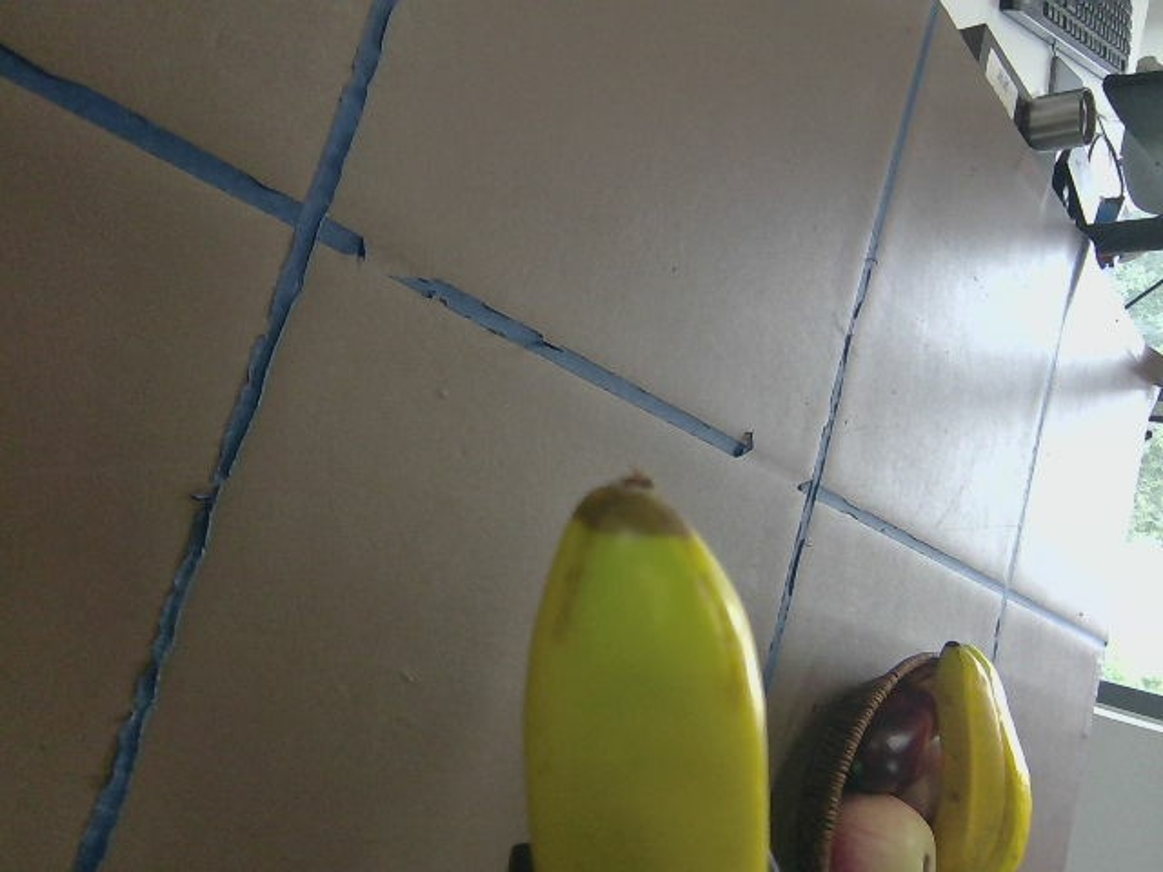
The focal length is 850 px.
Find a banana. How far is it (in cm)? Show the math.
Location: (971, 809)
Endpoints: (944, 756), (1003, 756)
Size in the image = 1003 - 944 = 59 px
True size ≈ 4.3 cm
Depth = focal length × true size / size in the image = 850 × 4.3 / 59 = 61.9 cm
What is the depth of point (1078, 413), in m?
0.970
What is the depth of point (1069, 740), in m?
1.052
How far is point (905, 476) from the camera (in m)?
0.687
